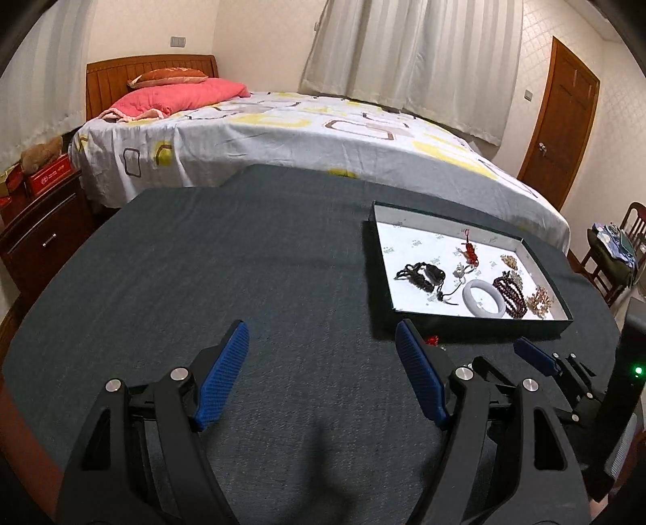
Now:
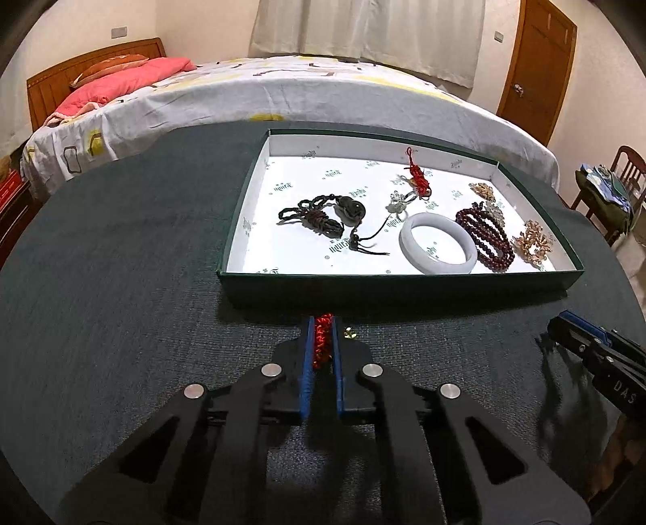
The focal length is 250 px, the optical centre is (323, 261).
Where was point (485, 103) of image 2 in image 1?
[510, 163]
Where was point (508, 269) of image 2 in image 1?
[522, 318]
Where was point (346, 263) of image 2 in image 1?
[437, 308]
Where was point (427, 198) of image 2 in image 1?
[475, 267]
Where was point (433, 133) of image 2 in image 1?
[473, 204]
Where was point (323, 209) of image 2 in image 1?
[419, 272]
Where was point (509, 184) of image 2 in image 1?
[528, 256]
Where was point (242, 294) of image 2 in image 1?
[397, 322]
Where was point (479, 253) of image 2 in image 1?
[506, 307]
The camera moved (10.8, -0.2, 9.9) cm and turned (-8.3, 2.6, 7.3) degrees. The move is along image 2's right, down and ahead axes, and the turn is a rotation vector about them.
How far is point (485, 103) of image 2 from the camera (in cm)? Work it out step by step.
In image 1: (510, 163)
Lens distortion: too large to triangulate
Depth by eye ≈ 147.1 cm
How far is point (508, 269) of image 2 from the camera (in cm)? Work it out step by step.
In image 1: (522, 318)
Lens distortion: too large to triangulate
Depth by eye ≈ 18.4 cm
